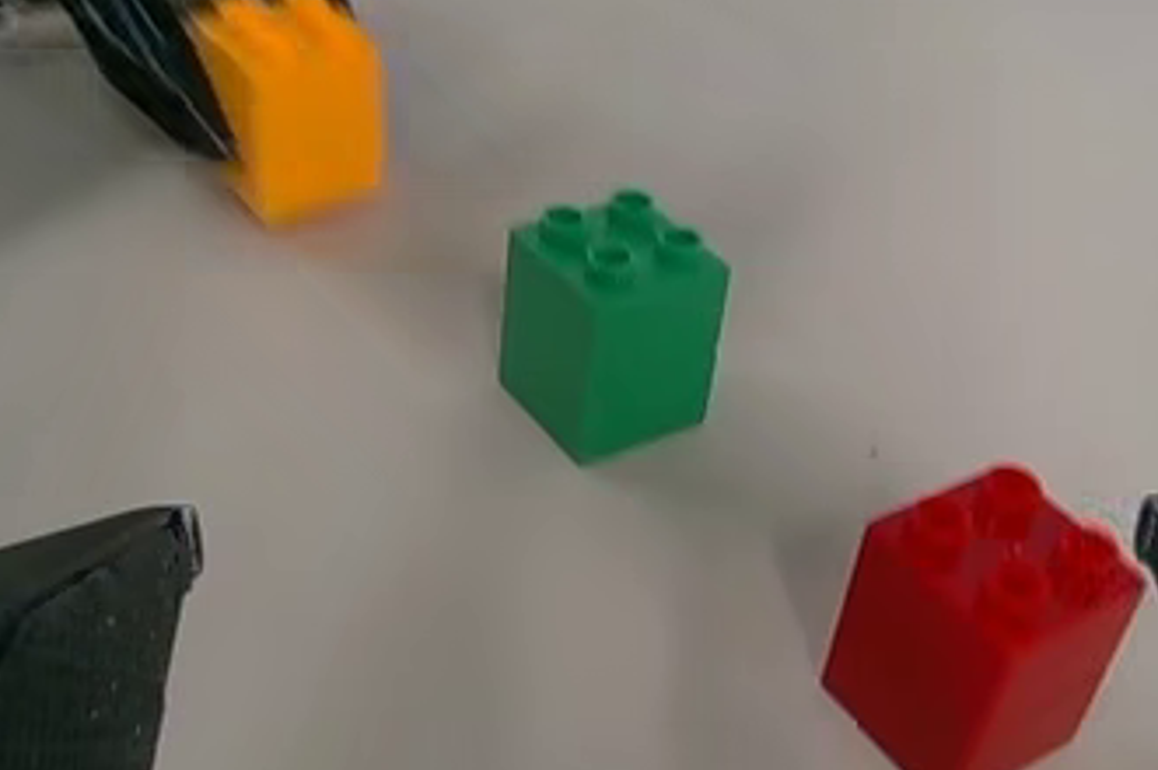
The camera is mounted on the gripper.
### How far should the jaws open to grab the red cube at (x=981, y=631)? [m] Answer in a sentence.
The true width of the red cube at (x=981, y=631) is 0.048 m.

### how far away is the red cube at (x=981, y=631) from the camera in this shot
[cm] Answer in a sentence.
From where the picture was taken, the red cube at (x=981, y=631) is about 19.0 cm away.

